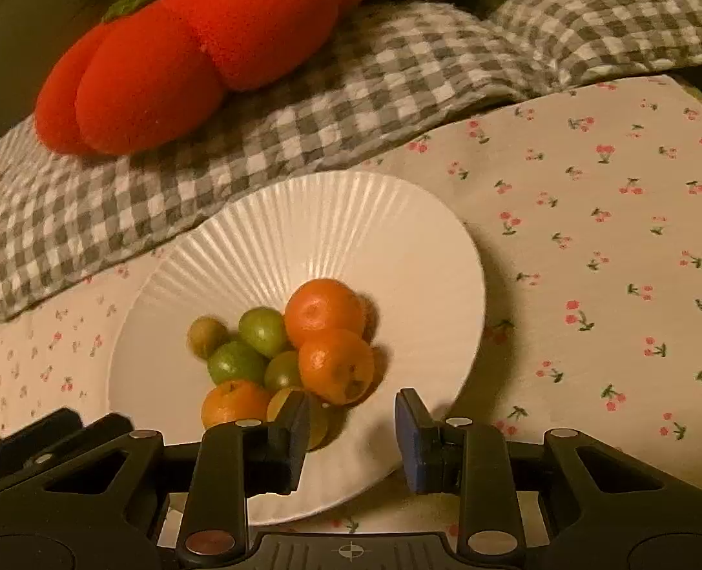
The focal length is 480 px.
The camera sees point [47, 108] at a depth of 35.4 cm.
Checking point [481, 121] against point [352, 488], the one with less depth is point [352, 488].
For point [474, 446] versus point [111, 394], the deeper object is point [111, 394].
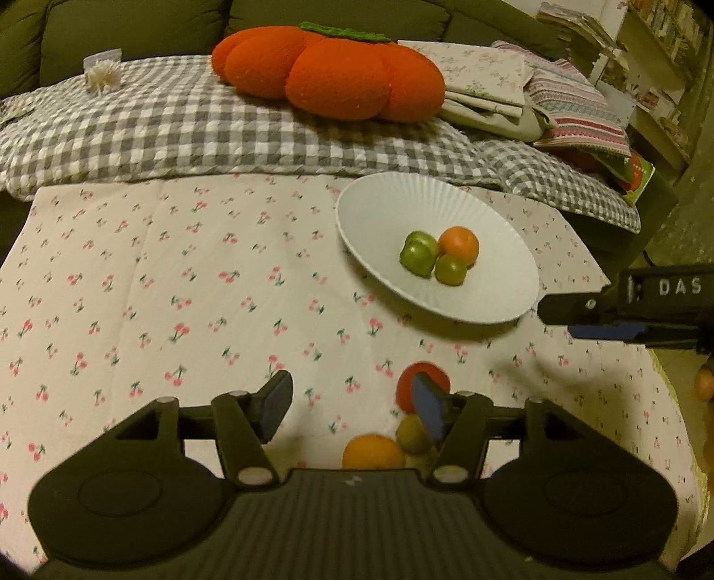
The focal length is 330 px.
The camera sees point [553, 55] at a depth of 77.2 cm.
Checking point [291, 449] against point [350, 26], the one with less depth is point [291, 449].
For point [535, 98] versus point [113, 79], the deeper object is point [535, 98].
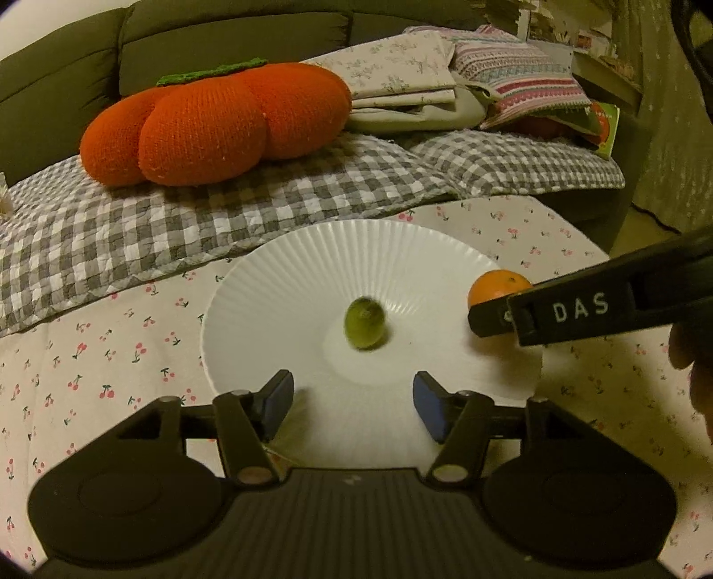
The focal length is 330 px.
The camera sees point [201, 310] at a depth of 24.9 cm.
Checking point [109, 197] against point [588, 405], the one with less depth is point [588, 405].
For point [563, 69] versus point [278, 315], the deeper object is point [563, 69].
